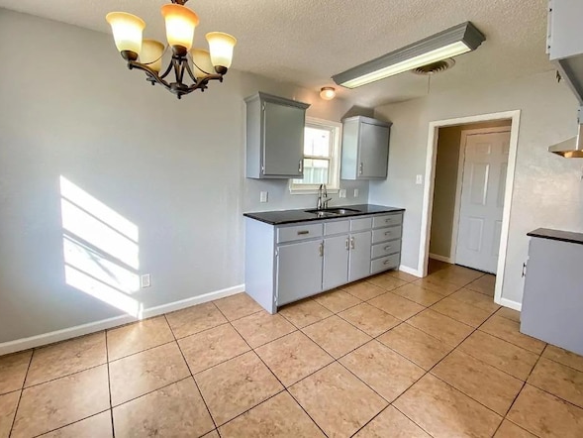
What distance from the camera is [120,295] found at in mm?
2498

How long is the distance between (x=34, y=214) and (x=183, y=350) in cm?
149

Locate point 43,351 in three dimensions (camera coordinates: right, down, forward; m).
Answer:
(-1.87, 0.99, 2.15)

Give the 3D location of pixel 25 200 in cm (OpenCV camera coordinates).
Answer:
(-192, -13, 206)

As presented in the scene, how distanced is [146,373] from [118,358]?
323 millimetres

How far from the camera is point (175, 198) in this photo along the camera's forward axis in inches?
105

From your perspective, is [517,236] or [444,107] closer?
[517,236]

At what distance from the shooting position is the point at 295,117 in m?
3.03

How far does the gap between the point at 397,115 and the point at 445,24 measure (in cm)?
209

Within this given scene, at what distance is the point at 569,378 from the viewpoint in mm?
1888

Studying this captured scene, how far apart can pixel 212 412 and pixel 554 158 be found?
3528mm

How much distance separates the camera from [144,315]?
263 cm

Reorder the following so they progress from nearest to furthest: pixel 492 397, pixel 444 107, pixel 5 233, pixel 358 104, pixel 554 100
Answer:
1. pixel 492 397
2. pixel 5 233
3. pixel 554 100
4. pixel 444 107
5. pixel 358 104

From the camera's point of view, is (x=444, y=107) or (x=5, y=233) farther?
(x=444, y=107)

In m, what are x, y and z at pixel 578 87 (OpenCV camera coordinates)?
(1.17, -0.54, 1.11)

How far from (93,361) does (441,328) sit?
9.29 ft

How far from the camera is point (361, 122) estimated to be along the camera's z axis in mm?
3680

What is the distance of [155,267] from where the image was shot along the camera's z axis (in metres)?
2.65

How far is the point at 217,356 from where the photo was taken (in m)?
2.11

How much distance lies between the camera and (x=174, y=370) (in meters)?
1.96

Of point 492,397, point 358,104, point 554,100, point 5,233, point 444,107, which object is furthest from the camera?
point 358,104

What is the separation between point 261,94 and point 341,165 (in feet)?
5.25

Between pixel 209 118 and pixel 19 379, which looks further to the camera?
pixel 209 118
